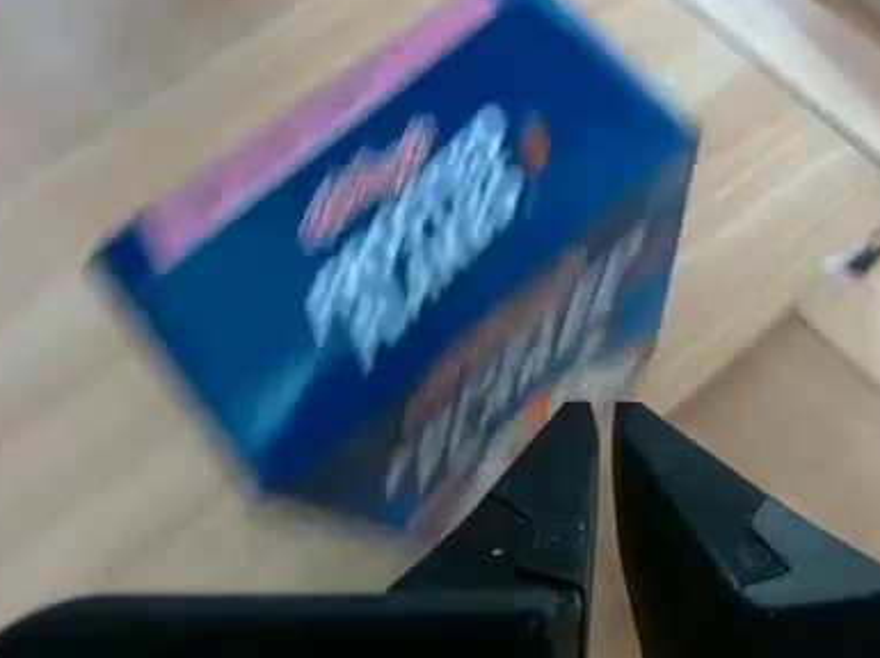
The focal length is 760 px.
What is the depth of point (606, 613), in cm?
22.9
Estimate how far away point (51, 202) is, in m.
0.248
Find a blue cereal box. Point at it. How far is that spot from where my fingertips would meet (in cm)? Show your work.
Where the fingertips would meet: pixel (619, 446), depth ≈ 10.9 cm
Blue cereal box: pixel (392, 284), depth ≈ 9.4 cm
Forward = object depth − fingertip depth = 9.4 − 10.9 = -1.5 cm
Right of the fingertips ≈ -3.0 cm
Down from the fingertips ≈ -2.3 cm
Distance = √(forward² + right² + down²) = √((-1.5)² + (-3.0)² + (-2.3)²) = 4.1 cm
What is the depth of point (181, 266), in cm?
9.2
